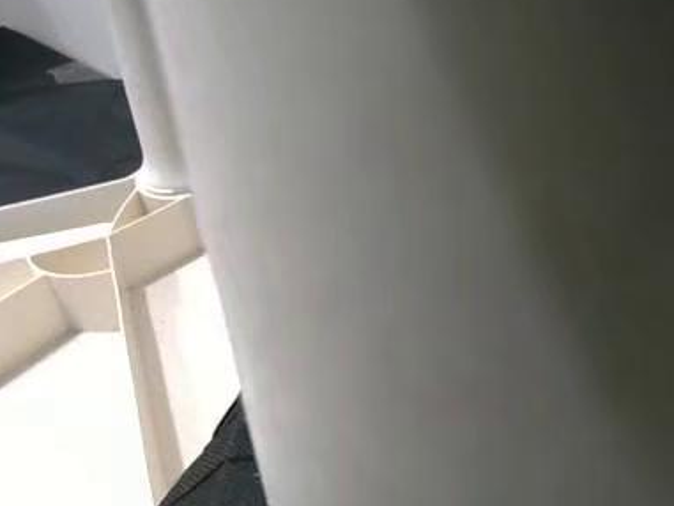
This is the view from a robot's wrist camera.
### Which is the closer of the two, pixel x=195, y=301 or pixel x=524, y=206?
Pixel x=524, y=206

